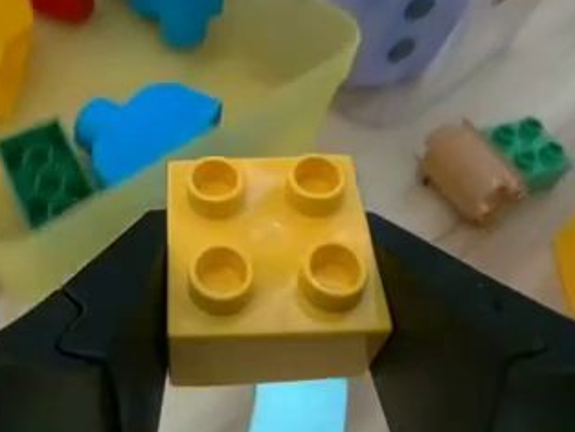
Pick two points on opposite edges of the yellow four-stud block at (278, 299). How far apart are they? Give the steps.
Actual size ≈ 3.5 cm
Endpoints: (276, 159), (280, 380)
Size in the image = √((280 − 276)² + (380 − 159)²) = 221 px
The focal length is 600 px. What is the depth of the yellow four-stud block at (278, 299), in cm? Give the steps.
Depth = focal length × actual size / size in the image = 600 × 3.5 / 221 = 9.5 cm
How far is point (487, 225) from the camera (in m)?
0.276
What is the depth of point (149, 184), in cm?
22.4
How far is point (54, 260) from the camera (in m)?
0.218
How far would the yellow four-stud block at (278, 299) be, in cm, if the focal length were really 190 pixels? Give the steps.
Depth = focal length × actual size / size in the image = 190 × 3.5 / 221 = 3.0 cm
